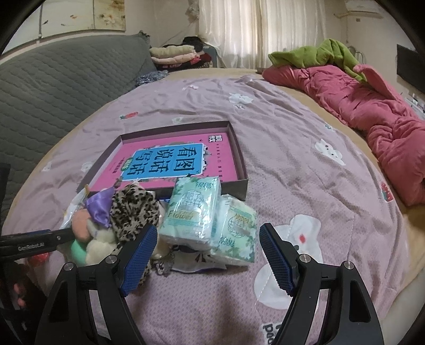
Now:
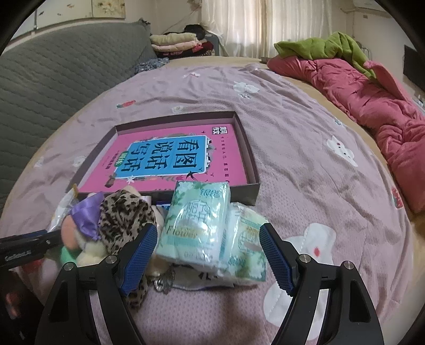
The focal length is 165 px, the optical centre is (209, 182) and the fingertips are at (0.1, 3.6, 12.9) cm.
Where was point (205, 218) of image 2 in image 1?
[199, 204]
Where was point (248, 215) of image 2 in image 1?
[237, 204]
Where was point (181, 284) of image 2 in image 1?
[179, 267]
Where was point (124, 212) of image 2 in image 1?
[132, 202]
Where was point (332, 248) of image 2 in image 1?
[318, 236]
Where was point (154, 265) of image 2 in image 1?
[157, 248]
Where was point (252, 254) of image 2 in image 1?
[241, 236]
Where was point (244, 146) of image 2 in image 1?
[236, 151]
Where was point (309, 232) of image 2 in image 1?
[295, 222]
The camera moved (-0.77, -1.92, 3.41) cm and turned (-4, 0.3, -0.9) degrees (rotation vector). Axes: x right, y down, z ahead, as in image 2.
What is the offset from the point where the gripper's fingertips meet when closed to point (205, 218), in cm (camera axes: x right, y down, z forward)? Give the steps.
Match in image 1: (199, 204)
Lens distortion: small
With the camera's turn undone = (199, 204) rotated by (4, -0.3, 0.9) degrees = (198, 192)
Shift in y = 192 − 218 = -26 px
Pixels from centre = 192 − 182 = 10 px
Depth = (focal length × move down − pixels from centre × move ahead) / shift = (165 × (-1.92) − 10 × 3.41) / (-26) = (-316.8 − 34.1) / (-26) = -350.9 / (-26) = 13.5 cm
Right of the camera ≈ -0.3 cm
Down from the camera ≈ 3.1 cm
From the fingertips = (right, down, depth) − fingertips = (-0.3, 3.1, 13.5) − (0.1, 3.6, 12.9) = (-0.4, -0.5, 0.6) cm
Is that point where the fingertips would close? maybe
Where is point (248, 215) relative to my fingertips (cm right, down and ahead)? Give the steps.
Match in image 1: (237, 204)
Lens distortion: small
With the camera's turn undone = (237, 204) rotated by (4, -0.3, 0.9) degrees = (236, 193)
Shift in y = 193 − 215 = -22 px
Pixels from centre = 193 − 182 = 11 px
Depth = (focal length × move down − pixels from centre × move ahead) / shift = (165 × (-1.92) − 11 × 3.41) / (-22) = (-316.8 − 37.51) / (-22) = -354.31 / (-22) = 16.1 cm
Right of the camera ≈ 4.0 cm
Down from the camera ≈ 3.3 cm
From the fingertips = (right, down, depth) − fingertips = (4.0, 3.3, 16.1) − (0.1, 3.6, 12.9) = (3.9, -0.3, 3.2) cm
Is that point where the fingertips would close? no
